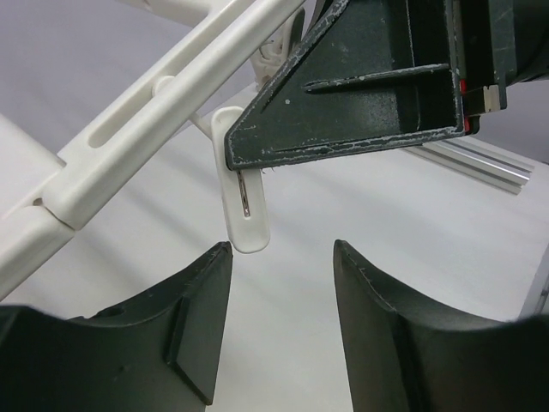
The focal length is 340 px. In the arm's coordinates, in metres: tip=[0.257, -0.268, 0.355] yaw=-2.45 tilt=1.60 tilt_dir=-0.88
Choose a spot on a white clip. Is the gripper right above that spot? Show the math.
White clip: pixel (244, 206)
Where the gripper would land: (280, 249)
Offset right in the image ≈ -0.011 m
Offset up in the image ≈ 0.000 m
Image right, in the arm's axes = (cos(yaw), sin(yaw)) = (cos(-2.45), sin(-2.45)) = (-0.770, -0.638)
Image up, in the arm's axes = (-sin(yaw), cos(yaw)) = (0.638, -0.770)
Move = offset right × image right + offset up × image up = -0.011 × (-0.770, -0.638) + 0.000 × (0.638, -0.770) = (0.008, 0.007) m
New position = tip + move = (0.257, -0.268) + (0.008, 0.007) = (0.265, -0.261) m
Distance to move = √(0.008² + 0.007²) = 0.011 m
Lined up (within 0.02 m)? 0.011 < 0.02, so yes
